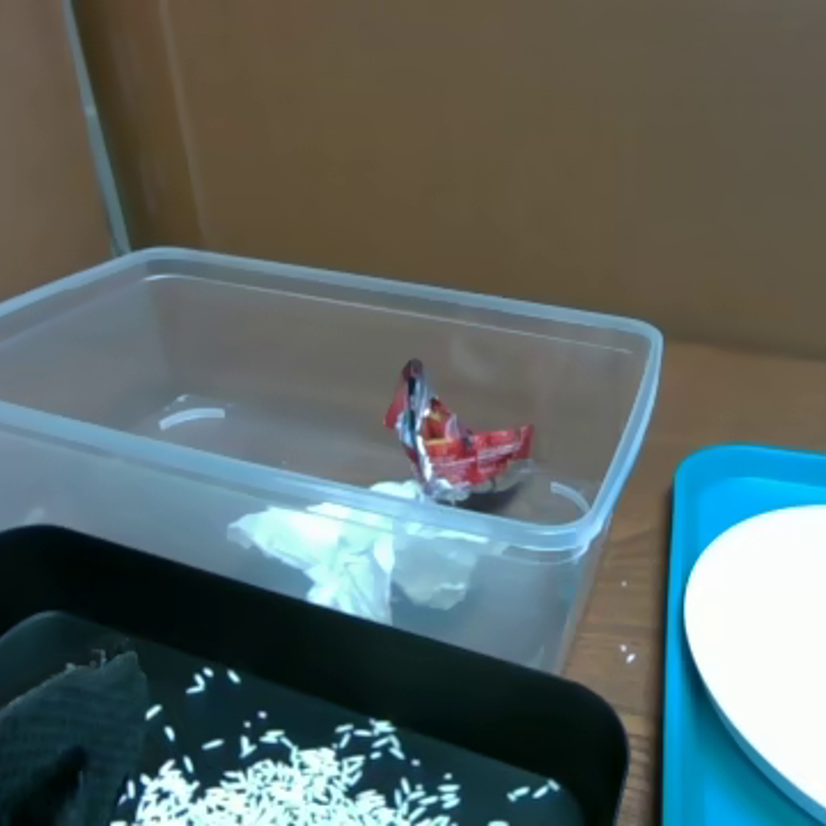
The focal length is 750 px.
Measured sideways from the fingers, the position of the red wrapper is 1.6 cm left.
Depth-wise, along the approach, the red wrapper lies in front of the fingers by 22.9 cm.
